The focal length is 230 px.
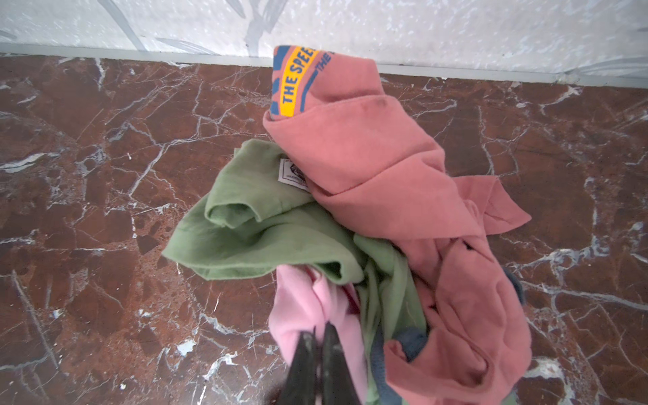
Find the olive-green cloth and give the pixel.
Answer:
[252,228]

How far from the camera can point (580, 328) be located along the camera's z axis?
0.24 metres

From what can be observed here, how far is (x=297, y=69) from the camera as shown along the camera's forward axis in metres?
0.14

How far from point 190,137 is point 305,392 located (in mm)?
350

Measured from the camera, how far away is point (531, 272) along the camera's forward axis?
0.837 ft

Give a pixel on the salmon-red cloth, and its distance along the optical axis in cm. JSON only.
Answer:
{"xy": [368, 157], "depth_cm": 14.0}

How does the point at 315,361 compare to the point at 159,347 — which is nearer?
the point at 315,361

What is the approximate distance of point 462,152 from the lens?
11.61 inches

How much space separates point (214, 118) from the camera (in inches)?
13.16

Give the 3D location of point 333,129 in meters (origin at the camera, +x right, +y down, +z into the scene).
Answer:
(0.010, -0.042, 0.136)

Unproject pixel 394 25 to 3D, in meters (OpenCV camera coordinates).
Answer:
(0.106, -0.226, 0.307)

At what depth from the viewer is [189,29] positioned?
0.35 m

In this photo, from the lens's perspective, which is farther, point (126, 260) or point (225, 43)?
point (225, 43)

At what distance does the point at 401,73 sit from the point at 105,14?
0.46m

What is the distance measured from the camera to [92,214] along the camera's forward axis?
0.31 metres

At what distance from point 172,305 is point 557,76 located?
594 millimetres

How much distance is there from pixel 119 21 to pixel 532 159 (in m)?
0.62

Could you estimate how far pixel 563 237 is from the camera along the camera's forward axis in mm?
262

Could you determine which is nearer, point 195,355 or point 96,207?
point 195,355
